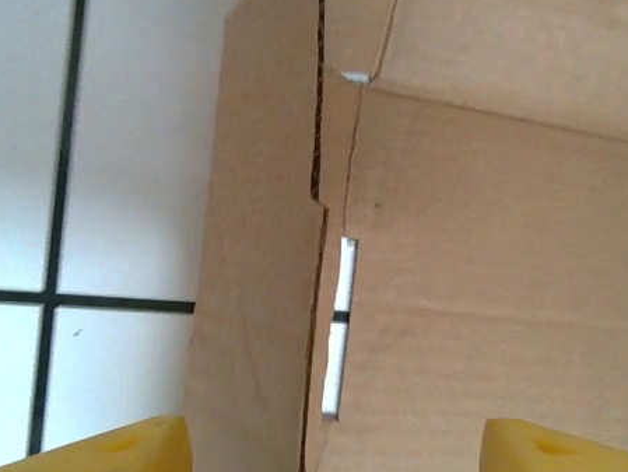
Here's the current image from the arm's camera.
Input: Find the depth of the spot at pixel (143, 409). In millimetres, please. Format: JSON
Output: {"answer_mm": 163}
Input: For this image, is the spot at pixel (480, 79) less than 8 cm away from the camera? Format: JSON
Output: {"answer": false}
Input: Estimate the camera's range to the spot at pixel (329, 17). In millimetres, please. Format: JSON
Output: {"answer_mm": 180}
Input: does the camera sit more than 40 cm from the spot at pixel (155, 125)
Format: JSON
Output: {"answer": false}
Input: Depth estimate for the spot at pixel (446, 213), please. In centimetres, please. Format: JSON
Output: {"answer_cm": 18.7}
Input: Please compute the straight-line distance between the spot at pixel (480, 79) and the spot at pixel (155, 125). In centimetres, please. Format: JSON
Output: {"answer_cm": 11.0}
